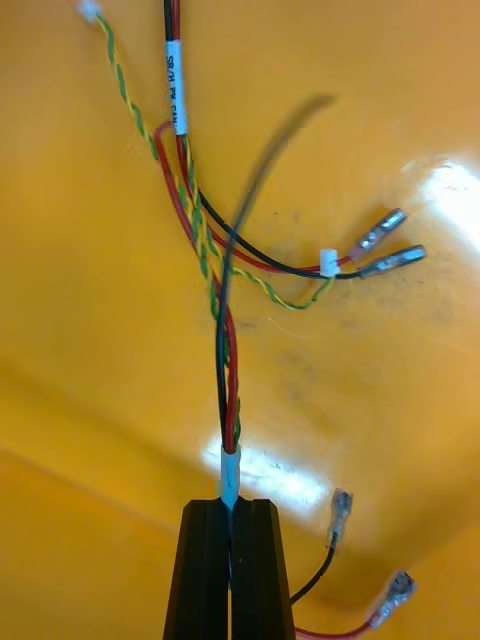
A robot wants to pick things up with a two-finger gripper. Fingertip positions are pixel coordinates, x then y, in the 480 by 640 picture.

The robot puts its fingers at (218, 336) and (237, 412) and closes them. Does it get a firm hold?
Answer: Yes

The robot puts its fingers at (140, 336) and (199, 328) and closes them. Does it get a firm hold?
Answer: No

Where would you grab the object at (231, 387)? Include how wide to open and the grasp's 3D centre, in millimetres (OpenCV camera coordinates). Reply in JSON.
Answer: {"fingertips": [[193, 335], [260, 411]], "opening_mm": 43, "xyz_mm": [-1, 21, 151]}

